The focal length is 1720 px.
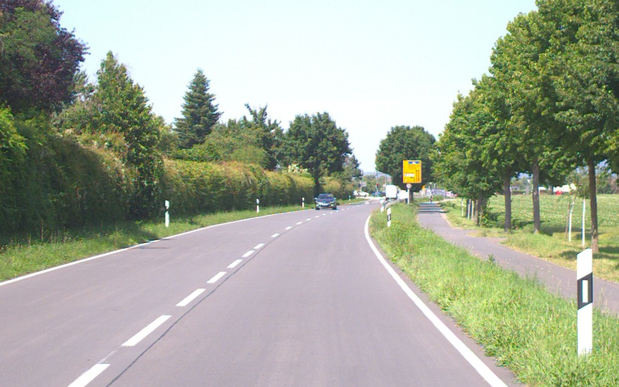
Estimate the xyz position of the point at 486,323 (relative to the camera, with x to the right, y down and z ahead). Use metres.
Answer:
(1.97, 1.43, 18.99)

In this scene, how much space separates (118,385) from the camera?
1353 cm

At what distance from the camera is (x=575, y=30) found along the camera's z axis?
180 feet

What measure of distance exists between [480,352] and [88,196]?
34364mm

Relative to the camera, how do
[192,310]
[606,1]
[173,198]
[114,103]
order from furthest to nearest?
[173,198], [114,103], [606,1], [192,310]

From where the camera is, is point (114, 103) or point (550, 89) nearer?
point (550, 89)

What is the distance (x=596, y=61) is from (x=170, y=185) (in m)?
30.2

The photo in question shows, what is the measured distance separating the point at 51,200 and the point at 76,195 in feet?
19.4

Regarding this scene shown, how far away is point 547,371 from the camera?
45.5 ft

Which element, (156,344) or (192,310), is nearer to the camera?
(156,344)

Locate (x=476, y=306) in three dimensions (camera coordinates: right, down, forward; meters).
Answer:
(2.06, 1.39, 21.15)

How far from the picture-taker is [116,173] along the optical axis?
5532 cm

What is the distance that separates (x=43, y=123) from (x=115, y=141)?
1873 centimetres

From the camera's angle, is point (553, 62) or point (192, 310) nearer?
point (192, 310)

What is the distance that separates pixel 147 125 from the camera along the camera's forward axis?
68.3 m

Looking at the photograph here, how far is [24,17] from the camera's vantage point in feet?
156

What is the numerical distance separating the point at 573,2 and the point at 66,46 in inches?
663

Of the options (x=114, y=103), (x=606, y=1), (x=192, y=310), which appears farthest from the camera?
(x=114, y=103)

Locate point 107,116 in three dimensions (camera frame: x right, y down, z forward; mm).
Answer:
(-8014, -3056, 68340)

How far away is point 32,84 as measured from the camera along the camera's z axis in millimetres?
49018

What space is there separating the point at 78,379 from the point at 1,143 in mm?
25637

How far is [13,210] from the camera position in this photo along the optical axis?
4003 cm

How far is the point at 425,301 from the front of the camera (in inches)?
981
